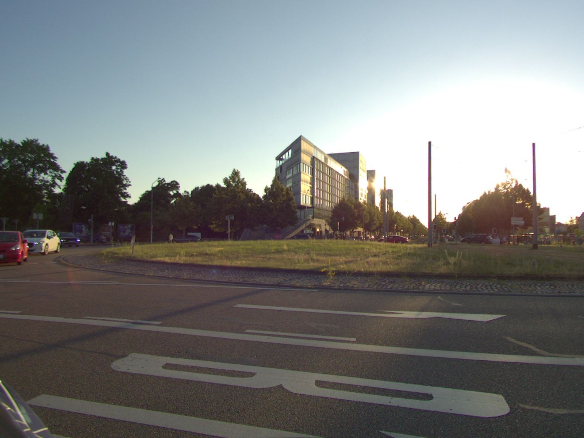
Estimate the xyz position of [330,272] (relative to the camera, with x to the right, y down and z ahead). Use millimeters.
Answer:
(1128, 1542, 10707)

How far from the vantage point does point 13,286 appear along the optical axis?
31.1 ft

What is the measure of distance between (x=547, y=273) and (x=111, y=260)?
1690 centimetres

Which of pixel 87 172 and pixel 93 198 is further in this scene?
pixel 87 172

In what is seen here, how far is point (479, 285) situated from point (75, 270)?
43.3ft

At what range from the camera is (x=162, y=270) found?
1214cm

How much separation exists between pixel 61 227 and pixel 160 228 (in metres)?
19.7

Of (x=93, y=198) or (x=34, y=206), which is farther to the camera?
(x=34, y=206)

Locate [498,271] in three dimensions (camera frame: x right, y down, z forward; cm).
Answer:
(586, 146, 1025)

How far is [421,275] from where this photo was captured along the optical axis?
1019cm

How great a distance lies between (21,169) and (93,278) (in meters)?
75.1

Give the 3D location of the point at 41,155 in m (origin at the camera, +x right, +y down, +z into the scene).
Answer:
(-48.85, -12.07, 72.13)

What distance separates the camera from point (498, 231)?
73.4 metres

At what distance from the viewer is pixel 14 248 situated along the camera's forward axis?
615 inches

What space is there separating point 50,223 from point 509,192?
85.4 meters

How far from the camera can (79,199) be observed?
65.2 meters

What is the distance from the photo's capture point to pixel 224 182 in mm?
69316

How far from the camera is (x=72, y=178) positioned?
66774 millimetres

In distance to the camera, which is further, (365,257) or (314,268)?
(365,257)

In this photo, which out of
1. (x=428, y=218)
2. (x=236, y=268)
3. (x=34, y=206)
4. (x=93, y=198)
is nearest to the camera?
(x=236, y=268)

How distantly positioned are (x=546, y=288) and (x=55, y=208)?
257ft

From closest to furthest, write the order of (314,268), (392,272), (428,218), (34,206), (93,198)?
(392,272) < (314,268) < (428,218) < (93,198) < (34,206)

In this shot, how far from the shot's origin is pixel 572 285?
8.70 metres
